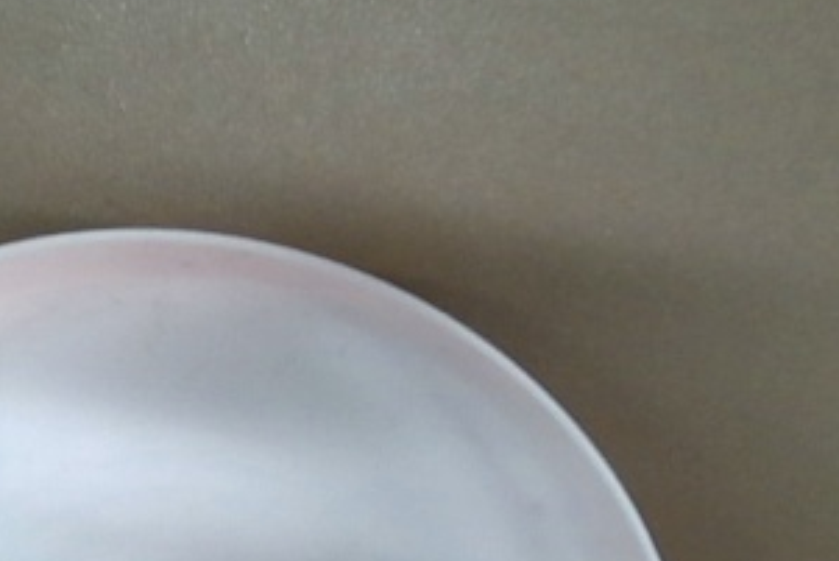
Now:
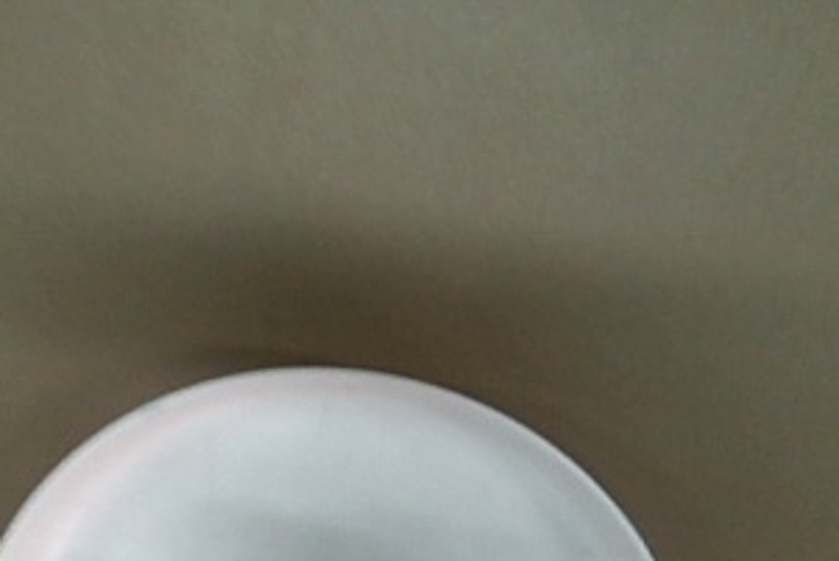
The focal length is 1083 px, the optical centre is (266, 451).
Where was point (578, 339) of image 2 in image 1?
[524, 196]
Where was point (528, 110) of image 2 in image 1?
out of view
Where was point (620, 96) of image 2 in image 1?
out of view
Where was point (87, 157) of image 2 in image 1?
out of view
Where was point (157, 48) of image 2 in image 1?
out of view
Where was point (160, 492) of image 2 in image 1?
out of view
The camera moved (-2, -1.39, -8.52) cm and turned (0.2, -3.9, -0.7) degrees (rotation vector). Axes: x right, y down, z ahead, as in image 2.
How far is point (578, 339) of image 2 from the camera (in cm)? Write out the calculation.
In image 1: (524, 196)
Lens distortion: small
Without the rotation = (524, 196) rotated by (-0.2, 3.9, 0.7) degrees = (606, 199)
Disparity in y = 199 - 339 = -140 px
Pixels from centre = 199 - 451 = -252 px
Depth = (focal length * move down - pixels from centre * move ahead) / disparity = (1083 * (-1.39) - (-252) * (-8.52)) / (-140) = (-1505.37 - 2147.04) / (-140) = -3652.41 / (-140) = 26.1 cm
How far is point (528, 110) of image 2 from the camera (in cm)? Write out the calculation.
In image 1: out of view, so can't triangulate
Estimated depth: about 24.9 cm
